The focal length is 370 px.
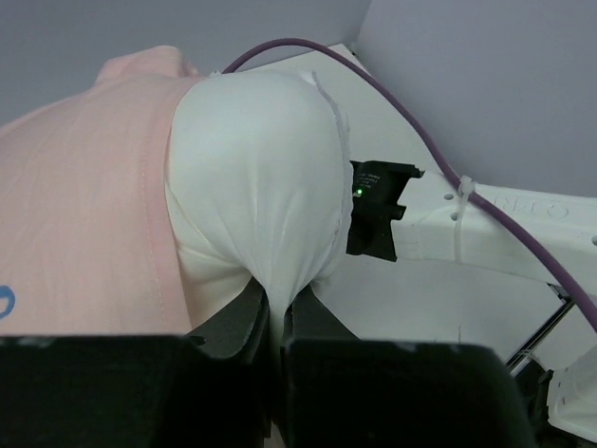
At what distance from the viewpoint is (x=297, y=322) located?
87mm

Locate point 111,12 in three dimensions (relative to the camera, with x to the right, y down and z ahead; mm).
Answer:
(-251, -283, 495)

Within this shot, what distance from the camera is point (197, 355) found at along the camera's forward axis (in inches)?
1.60

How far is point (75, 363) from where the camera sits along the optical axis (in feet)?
0.106

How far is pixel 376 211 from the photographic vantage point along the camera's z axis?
0.960 ft

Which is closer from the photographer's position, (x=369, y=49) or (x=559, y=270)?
(x=559, y=270)

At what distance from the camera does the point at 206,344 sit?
0.071 m

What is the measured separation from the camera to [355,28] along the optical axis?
0.829 meters

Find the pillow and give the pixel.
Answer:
[253, 177]

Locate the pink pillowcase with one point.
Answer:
[83,206]

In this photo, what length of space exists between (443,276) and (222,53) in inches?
21.74

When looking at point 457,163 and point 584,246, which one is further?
point 457,163

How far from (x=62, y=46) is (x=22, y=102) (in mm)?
104

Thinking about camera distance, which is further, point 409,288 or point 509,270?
point 409,288

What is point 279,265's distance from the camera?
0.116m

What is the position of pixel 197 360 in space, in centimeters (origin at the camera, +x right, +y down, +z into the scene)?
(-1.1, 1.5, 4.0)

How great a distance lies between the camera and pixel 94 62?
53.6 cm

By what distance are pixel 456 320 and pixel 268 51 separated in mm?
606

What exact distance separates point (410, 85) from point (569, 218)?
63.6 cm
